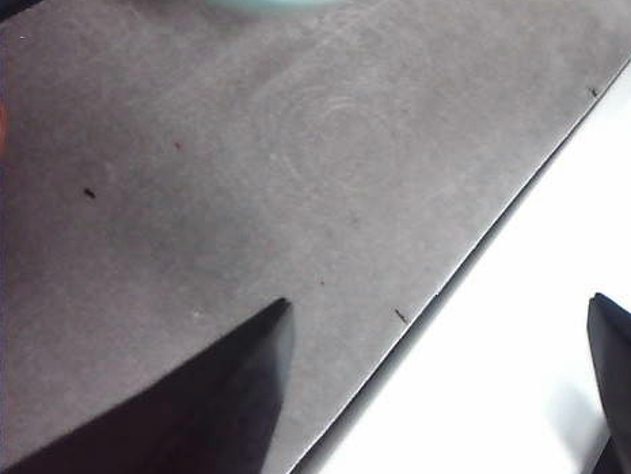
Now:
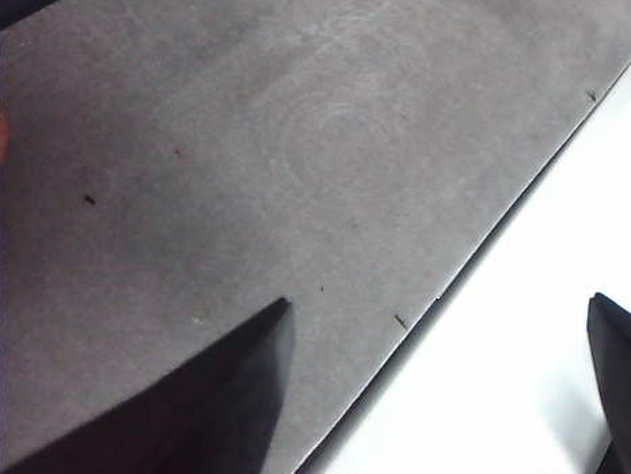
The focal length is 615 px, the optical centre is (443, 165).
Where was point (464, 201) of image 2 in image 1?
[465, 196]
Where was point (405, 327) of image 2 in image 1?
[405, 322]
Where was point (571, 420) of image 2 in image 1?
[571, 417]
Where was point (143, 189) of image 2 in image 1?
[143, 182]
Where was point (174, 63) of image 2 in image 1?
[174, 56]
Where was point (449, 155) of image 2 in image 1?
[450, 150]
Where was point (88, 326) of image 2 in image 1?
[88, 320]
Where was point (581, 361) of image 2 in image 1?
[581, 357]
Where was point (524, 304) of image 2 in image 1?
[524, 300]
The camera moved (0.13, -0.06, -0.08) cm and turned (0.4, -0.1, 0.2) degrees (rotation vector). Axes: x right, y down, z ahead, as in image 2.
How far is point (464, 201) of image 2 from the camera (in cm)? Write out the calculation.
Match in image 1: (465, 196)
Lens distortion: small
With the camera's turn undone = (465, 196) rotated by (-0.4, 0.1, -0.2) degrees = (466, 200)
Parallax in x = 466 - 464 = 2 px, too small to triangulate
Depth ~ 36.6 cm
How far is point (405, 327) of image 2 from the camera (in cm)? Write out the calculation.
Match in image 1: (405, 322)
Lens distortion: small
With the camera's turn undone = (405, 322) rotated by (-0.4, 0.1, -0.2) degrees = (407, 327)
Parallax in x = 407 - 405 = 2 px, too small to triangulate
Depth ~ 32.5 cm
